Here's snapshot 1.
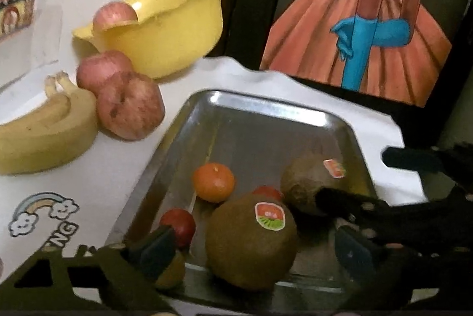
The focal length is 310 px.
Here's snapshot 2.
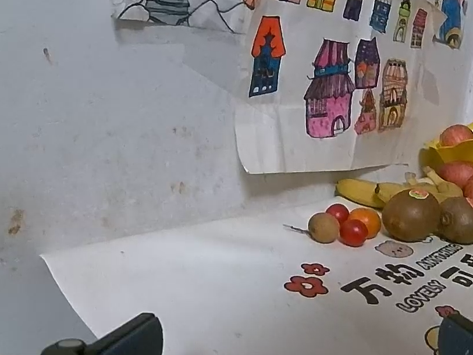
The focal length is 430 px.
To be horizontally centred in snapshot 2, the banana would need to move left.
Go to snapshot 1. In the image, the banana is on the left.
